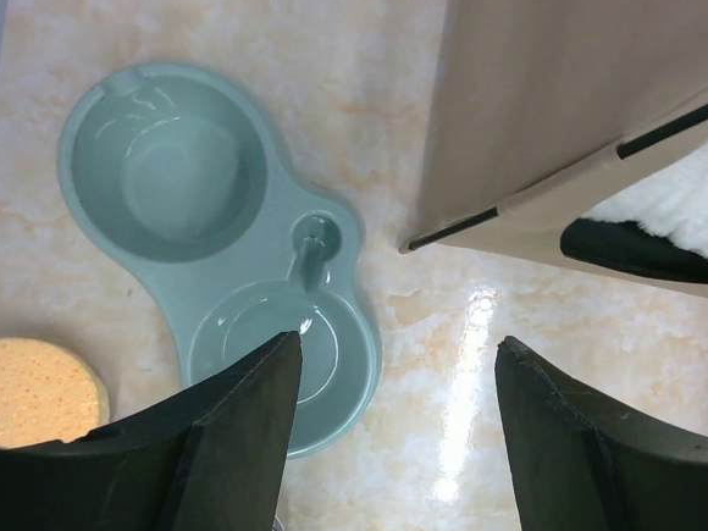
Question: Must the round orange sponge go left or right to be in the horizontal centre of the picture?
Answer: right

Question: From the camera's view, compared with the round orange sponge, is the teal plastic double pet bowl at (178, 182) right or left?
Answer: right

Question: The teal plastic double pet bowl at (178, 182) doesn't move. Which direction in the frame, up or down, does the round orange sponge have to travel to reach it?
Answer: up

